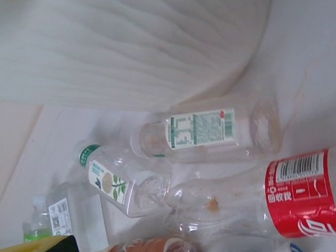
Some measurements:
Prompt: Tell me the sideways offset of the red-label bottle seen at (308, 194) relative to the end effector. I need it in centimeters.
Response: Right by 6.3cm.

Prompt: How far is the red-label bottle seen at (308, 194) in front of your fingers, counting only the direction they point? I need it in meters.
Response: About 0.079m.

